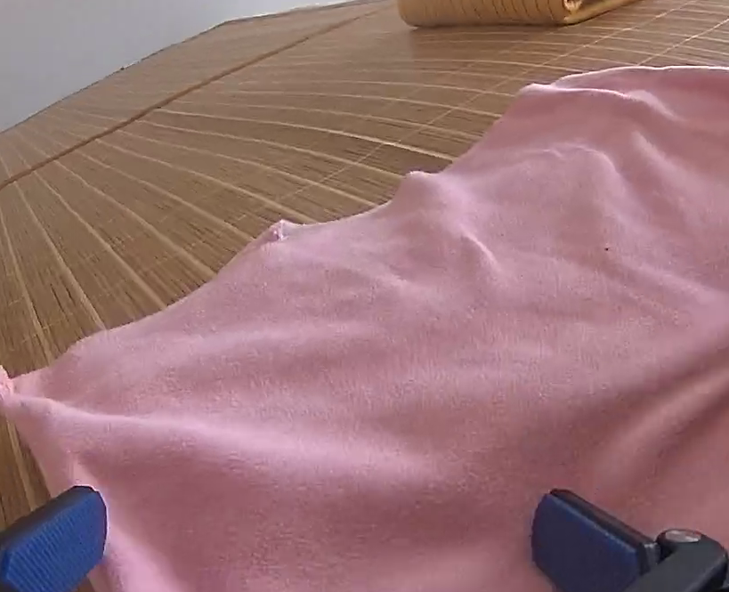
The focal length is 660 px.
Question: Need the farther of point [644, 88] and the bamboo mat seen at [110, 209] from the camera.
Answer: The bamboo mat seen at [110, 209].

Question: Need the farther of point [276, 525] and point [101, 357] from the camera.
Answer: Point [101, 357].

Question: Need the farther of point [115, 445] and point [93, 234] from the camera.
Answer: Point [93, 234].

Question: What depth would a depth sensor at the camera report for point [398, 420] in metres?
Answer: About 0.174 m.

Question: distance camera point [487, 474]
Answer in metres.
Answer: About 0.154 m.

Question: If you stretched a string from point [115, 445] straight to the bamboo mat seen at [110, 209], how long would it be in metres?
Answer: About 0.335 m.

